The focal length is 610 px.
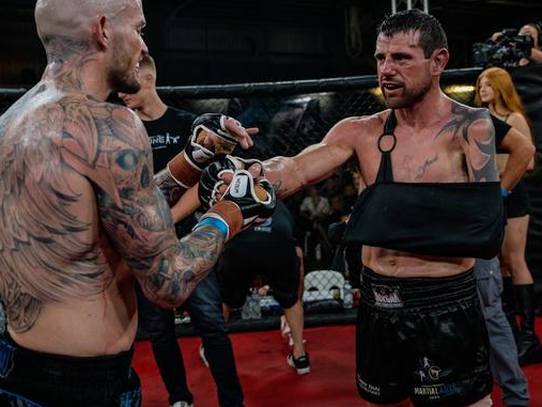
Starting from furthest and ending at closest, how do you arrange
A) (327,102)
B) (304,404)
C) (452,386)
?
(327,102), (304,404), (452,386)

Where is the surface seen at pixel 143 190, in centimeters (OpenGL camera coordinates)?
(-25, 2, -118)

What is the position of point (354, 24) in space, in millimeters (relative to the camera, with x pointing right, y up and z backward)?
(1344, 2901, -10015)

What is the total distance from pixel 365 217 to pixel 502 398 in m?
1.34

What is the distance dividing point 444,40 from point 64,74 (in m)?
1.14

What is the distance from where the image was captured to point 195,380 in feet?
10.9

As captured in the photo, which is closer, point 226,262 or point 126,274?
point 126,274

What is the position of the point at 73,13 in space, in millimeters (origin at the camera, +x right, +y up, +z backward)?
(-400, 384, -1230)

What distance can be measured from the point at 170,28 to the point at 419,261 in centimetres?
950

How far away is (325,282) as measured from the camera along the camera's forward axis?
4.96 meters

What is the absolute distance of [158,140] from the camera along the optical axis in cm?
269

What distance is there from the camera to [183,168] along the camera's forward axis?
179 cm

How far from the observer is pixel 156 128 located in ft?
8.92

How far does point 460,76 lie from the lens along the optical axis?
3.76 metres

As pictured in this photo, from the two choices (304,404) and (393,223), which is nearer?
(393,223)

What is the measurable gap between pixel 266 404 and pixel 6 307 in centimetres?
195

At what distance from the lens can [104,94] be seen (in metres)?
1.27

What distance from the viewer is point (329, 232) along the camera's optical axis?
2188 millimetres

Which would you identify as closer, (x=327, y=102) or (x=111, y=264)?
(x=111, y=264)

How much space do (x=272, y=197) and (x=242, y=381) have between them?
2.00 meters

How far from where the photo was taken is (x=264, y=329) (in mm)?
4271

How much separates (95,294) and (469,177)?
1.10 metres

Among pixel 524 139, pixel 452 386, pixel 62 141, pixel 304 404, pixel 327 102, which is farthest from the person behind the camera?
pixel 327 102
